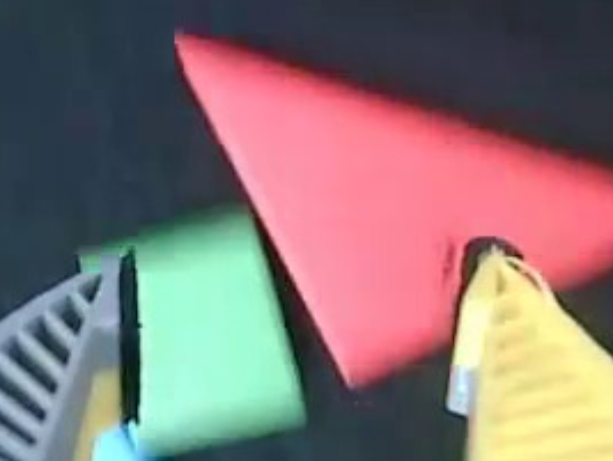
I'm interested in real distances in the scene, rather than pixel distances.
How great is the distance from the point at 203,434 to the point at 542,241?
0.238 feet

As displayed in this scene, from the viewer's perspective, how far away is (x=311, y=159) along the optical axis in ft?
0.64

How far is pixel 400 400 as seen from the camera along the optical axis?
210mm

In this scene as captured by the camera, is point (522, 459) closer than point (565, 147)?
Yes

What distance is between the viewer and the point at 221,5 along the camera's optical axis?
18.7 centimetres

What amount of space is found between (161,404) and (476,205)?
69 mm

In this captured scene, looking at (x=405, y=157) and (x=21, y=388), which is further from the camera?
(x=405, y=157)

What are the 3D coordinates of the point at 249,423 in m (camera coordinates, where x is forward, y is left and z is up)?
(0.200, 0.011, -0.036)

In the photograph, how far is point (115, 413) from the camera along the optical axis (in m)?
0.12

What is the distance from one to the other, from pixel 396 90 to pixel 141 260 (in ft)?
0.19

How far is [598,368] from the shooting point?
11.4cm

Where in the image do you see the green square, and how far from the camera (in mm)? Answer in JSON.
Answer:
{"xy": [210, 326], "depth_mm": 198}

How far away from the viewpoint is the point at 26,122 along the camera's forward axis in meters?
0.19

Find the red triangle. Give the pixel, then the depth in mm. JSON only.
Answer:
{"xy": [396, 205], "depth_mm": 198}

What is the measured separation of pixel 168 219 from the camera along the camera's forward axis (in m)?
0.20

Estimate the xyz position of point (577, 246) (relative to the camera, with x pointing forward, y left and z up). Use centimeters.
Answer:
(20.1, -4.9, -0.3)

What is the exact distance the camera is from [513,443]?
105 millimetres
